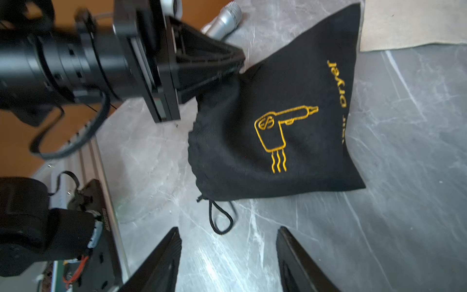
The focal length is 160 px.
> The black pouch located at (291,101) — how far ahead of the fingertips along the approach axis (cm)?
approx. 11.1 centimetres
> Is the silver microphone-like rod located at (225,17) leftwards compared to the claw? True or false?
true
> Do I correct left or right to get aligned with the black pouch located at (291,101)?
right
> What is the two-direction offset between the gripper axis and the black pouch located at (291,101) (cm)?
right: 6.5 centimetres, up: 4.7 centimetres
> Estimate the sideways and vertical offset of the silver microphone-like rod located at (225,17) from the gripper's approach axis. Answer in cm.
left: 1.0 centimetres, up: 15.9 centimetres
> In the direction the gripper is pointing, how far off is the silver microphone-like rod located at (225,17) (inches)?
approx. 15.3 inches
